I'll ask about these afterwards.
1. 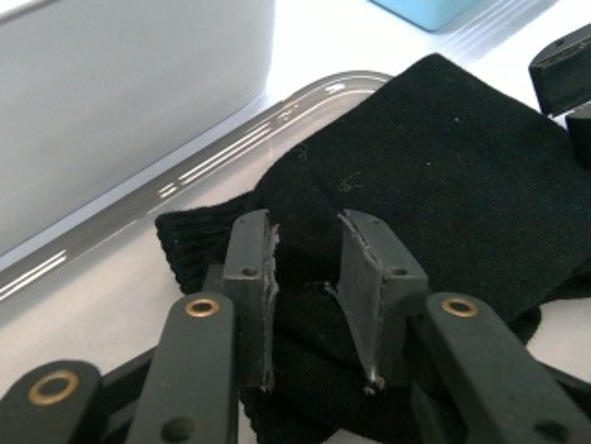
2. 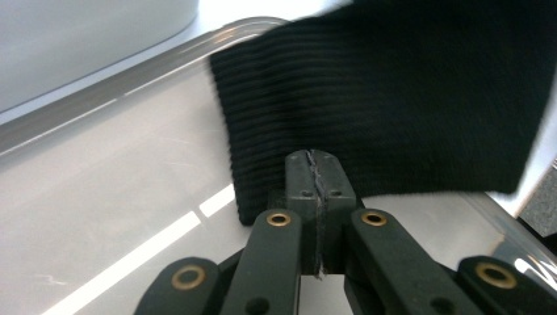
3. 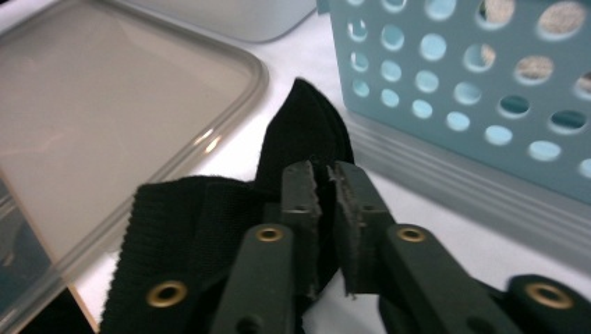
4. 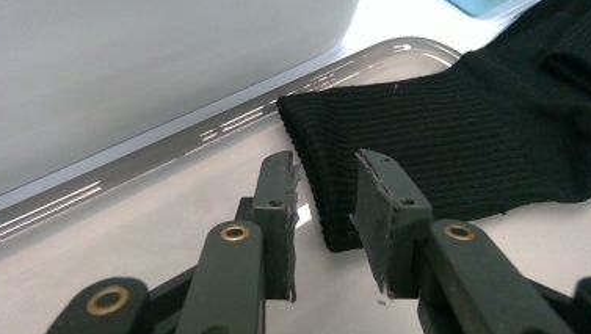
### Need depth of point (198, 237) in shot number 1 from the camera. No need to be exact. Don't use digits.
Eleven centimetres.

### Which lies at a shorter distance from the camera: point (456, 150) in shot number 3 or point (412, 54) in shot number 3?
Point (412, 54) in shot number 3.

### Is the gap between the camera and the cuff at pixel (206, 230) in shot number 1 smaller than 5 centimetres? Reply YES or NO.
NO.

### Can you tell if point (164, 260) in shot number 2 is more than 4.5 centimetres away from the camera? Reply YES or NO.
YES.

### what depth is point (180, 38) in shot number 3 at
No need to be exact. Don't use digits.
Twenty-five centimetres.

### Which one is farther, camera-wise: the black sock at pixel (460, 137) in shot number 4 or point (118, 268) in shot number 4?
The black sock at pixel (460, 137) in shot number 4.

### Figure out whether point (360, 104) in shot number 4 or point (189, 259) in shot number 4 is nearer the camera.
Point (189, 259) in shot number 4.

